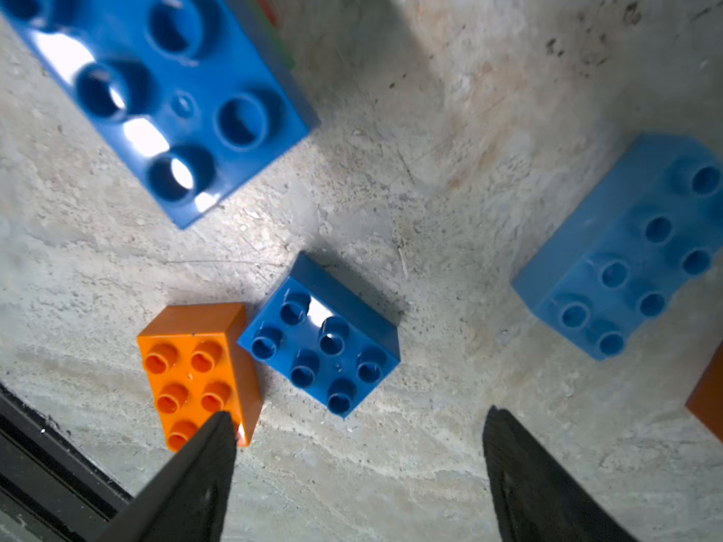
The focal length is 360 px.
alignment offset from the gripper axis to the small blue square brick at x=321, y=348	Left by 1.0 cm, up by 0.2 cm.
the orange brick at x=201, y=371 axial distance ahead of gripper	2.6 cm.
the orange brick at x=201, y=371 offset left or right of the gripper	Left by 5.1 cm.
the small blue square brick at x=321, y=348 axial distance ahead of gripper	2.7 cm.
